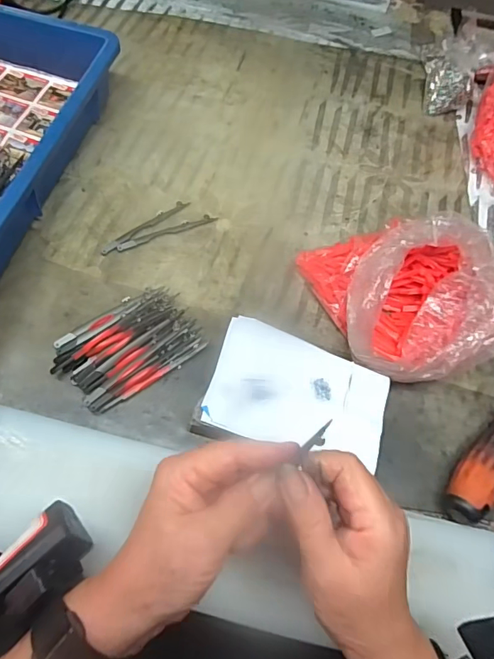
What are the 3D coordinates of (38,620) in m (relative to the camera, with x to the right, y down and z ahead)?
(-0.109, 0.149, 0.251)

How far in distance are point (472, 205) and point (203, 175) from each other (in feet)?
0.99

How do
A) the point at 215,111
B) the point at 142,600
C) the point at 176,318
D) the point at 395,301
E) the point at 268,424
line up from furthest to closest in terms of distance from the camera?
the point at 215,111 → the point at 395,301 → the point at 176,318 → the point at 268,424 → the point at 142,600

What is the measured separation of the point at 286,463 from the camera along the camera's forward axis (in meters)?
0.28

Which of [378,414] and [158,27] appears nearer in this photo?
[378,414]

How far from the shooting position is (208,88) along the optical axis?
54.7 cm

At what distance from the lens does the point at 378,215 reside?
510 mm

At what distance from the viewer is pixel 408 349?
420 millimetres

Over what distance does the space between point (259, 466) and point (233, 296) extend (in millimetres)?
199

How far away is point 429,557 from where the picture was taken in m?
0.38

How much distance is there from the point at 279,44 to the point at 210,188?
271 mm

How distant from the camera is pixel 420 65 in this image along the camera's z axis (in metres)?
0.61

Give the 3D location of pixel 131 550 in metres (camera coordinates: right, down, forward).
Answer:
(-0.062, 0.114, 0.255)

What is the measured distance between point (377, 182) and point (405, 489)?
1.051ft

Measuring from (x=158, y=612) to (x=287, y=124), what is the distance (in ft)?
1.62

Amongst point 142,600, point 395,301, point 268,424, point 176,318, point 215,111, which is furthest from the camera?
point 215,111

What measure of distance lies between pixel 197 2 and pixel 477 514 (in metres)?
0.69

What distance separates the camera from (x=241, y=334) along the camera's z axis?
0.38 meters

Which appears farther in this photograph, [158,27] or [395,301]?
[158,27]

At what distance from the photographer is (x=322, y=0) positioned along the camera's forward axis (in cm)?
63.2

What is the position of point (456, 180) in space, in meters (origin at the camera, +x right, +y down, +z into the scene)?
(0.241, -0.175, 0.542)

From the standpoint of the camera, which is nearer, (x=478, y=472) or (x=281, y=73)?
(x=478, y=472)

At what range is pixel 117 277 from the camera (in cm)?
43.0
